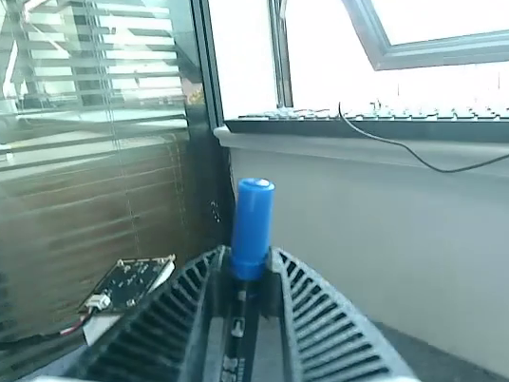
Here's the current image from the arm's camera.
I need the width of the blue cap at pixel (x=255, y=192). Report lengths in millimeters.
10 mm
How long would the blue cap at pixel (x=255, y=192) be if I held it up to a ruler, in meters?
0.03 m
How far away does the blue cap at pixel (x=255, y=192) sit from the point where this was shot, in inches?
5 in
